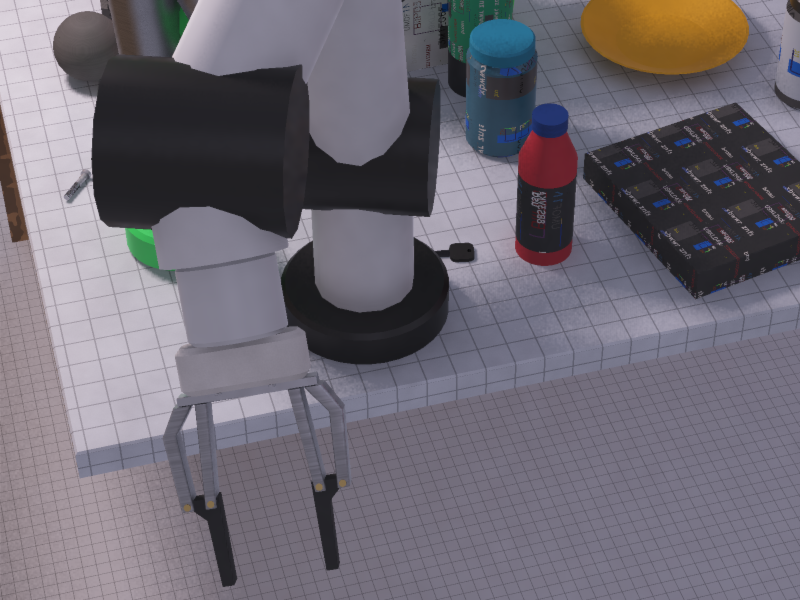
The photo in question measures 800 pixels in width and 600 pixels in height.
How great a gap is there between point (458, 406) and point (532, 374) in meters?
0.898

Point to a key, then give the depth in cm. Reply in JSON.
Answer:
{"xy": [459, 252], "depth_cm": 168.6}

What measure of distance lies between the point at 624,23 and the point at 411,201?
21.11 inches

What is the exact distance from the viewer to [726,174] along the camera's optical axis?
1719 millimetres

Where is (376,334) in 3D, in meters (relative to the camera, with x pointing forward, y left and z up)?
(1.567, 0.019, -0.028)

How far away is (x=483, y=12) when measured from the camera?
5.858 feet

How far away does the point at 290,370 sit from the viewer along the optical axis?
3.944ft

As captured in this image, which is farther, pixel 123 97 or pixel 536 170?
pixel 536 170

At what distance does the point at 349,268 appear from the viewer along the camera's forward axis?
5.103ft

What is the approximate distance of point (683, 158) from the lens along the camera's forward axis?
1736 millimetres

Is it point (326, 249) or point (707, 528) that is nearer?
point (326, 249)

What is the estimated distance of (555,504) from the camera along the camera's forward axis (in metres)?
2.373

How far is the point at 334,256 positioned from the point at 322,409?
12.3 centimetres

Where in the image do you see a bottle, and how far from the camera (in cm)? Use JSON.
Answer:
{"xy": [546, 189], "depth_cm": 161.9}

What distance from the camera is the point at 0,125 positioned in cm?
260.6

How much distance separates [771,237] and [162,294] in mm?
520

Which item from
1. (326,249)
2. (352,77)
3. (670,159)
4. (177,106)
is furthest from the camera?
(670,159)

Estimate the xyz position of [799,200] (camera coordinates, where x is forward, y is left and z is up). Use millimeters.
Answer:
(1691, -347, 86)

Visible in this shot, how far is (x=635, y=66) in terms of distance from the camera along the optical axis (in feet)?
6.115
